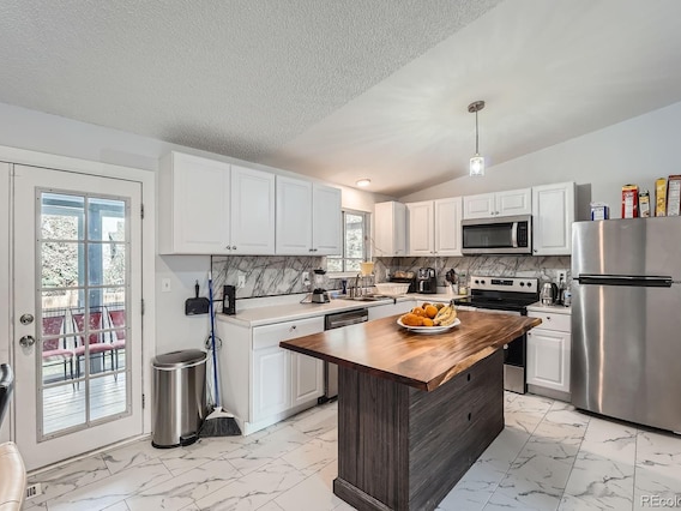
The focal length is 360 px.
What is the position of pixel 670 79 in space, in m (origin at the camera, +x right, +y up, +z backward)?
(2.59, 1.38, -2.84)

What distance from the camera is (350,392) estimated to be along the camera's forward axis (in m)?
1.97

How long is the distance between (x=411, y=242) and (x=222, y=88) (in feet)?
10.5

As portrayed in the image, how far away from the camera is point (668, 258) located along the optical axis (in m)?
2.70

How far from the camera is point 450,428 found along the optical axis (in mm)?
2084

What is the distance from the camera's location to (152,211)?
271 cm

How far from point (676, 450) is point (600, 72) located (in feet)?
8.94

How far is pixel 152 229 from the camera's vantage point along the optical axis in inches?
106

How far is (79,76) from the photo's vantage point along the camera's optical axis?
76.8 inches

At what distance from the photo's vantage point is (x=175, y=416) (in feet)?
8.30

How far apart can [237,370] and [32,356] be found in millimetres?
1302

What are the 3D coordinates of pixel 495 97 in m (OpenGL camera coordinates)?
(1.21, 1.23, -2.80)

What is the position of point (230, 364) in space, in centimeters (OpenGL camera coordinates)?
(-90, -89, -290)

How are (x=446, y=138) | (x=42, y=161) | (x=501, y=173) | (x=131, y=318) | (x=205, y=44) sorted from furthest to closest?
(x=501, y=173) > (x=446, y=138) > (x=131, y=318) > (x=42, y=161) > (x=205, y=44)

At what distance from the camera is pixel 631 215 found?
3.07 m

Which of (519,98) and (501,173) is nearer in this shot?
(519,98)

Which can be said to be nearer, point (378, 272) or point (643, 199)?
point (643, 199)

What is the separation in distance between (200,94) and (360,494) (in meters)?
2.54

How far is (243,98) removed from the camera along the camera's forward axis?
2364 millimetres

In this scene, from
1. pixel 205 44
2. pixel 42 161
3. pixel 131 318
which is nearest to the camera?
pixel 205 44

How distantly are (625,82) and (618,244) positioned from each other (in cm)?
126

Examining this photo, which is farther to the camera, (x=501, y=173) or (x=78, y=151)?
(x=501, y=173)

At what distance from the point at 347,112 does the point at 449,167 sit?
1951 mm
